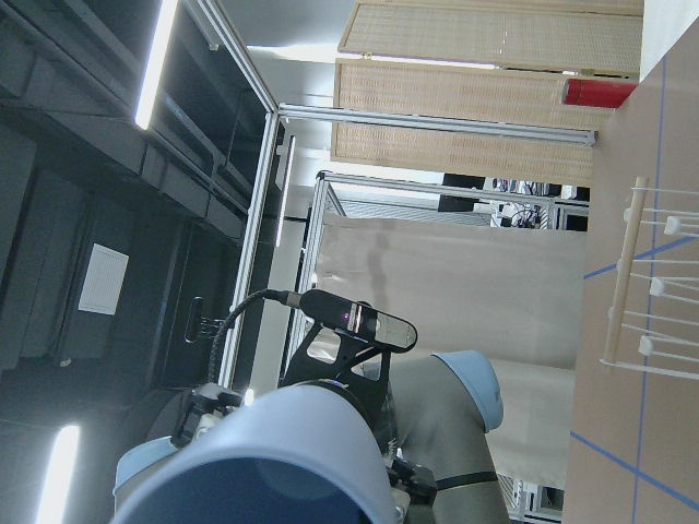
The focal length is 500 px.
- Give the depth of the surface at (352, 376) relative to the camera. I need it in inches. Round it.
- Somewhere near 15 inches.
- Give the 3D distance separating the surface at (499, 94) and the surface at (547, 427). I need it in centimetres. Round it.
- Best guess: 120 centimetres.
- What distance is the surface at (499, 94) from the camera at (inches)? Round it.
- Approximately 72 inches.
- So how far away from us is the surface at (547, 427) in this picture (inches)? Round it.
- Roughly 70 inches from the viewpoint.
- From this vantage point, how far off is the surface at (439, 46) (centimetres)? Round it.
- Looks like 192 centimetres.
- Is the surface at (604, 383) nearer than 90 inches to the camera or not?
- Yes
